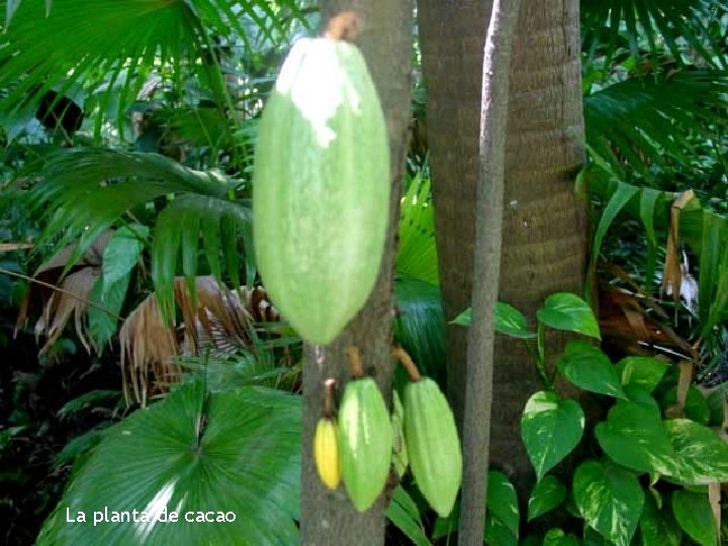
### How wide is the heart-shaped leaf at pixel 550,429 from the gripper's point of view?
0.080 metres

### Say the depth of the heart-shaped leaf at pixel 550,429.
1.544 metres

